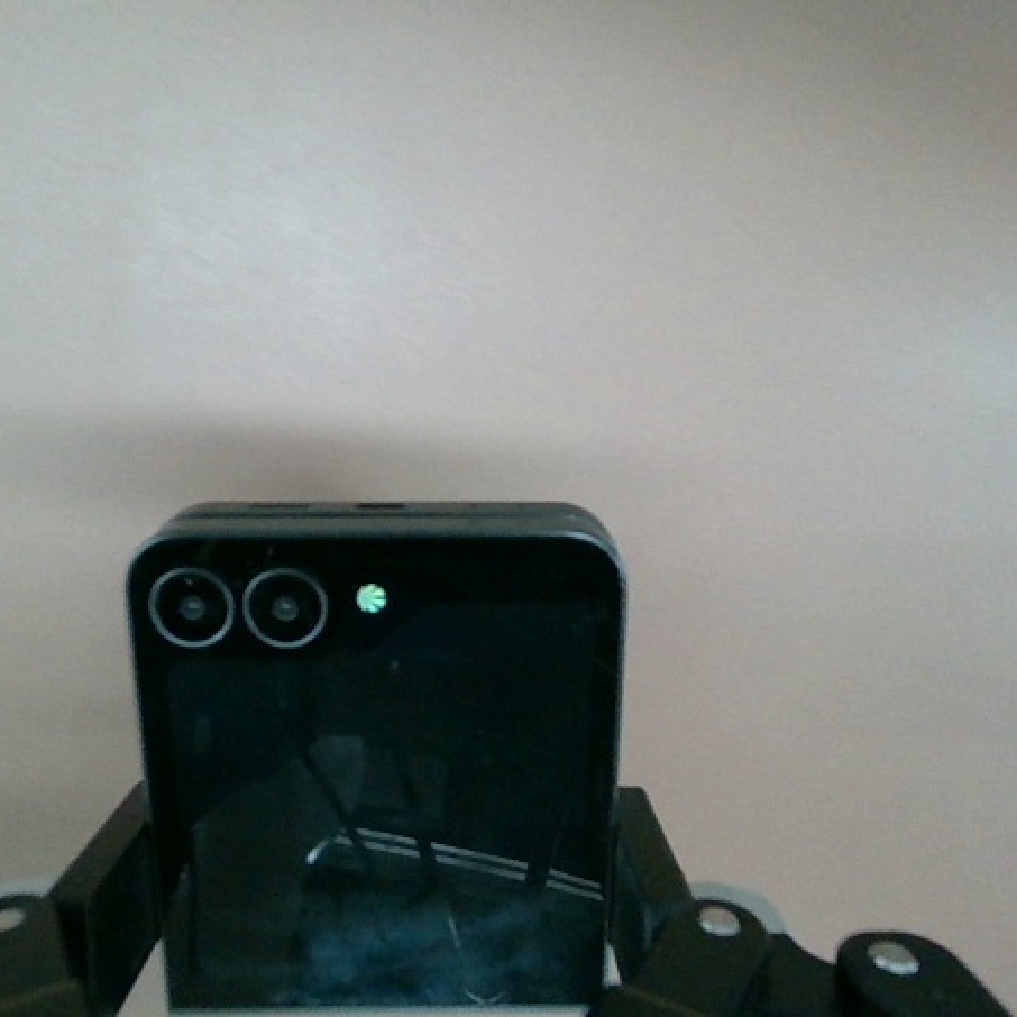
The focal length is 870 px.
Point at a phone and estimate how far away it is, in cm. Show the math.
Pixel: (380, 685)
Opposite edges: (144, 757), (616, 757)
Apparent span = 616 - 144 = 472 px
Real span ~ 6.9 cm
Depth = focal length * real span / apparent span = 870 * 6.9 / 472 = 12.7 cm
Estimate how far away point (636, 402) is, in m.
0.36
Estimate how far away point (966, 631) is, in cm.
40.4
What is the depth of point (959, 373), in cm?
38.2
